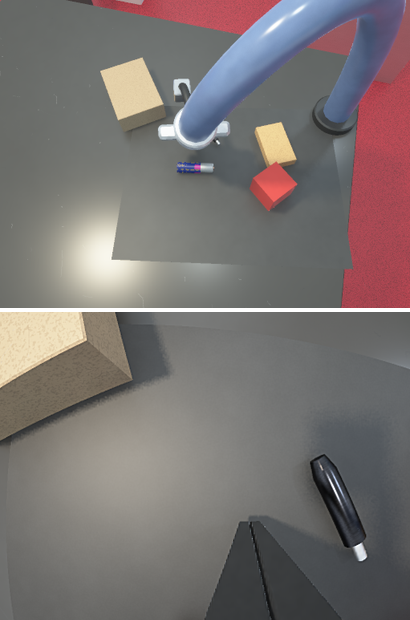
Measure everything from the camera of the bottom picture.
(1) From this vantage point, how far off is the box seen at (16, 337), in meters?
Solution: 0.073
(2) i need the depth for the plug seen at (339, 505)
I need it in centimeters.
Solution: 10.4
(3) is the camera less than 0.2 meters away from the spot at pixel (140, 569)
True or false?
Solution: True.
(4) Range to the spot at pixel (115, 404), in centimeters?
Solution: 12.0
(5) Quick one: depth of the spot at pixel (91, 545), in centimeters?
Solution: 12.3
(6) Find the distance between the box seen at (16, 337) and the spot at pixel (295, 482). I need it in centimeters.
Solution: 12.4
